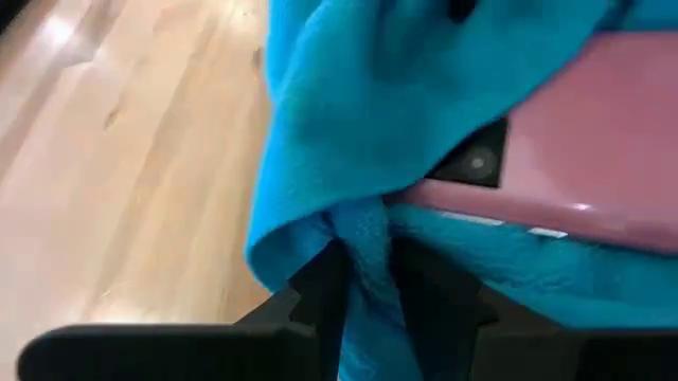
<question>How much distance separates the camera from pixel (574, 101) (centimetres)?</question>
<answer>9.9</answer>
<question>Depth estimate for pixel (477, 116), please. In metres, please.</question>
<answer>0.101</answer>
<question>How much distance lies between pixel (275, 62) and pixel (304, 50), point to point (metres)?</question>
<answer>0.021</answer>
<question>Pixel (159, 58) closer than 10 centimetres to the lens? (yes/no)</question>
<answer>No.</answer>
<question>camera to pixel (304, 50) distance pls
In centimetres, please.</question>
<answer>10.1</answer>
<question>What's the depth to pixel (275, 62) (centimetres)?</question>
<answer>11.8</answer>
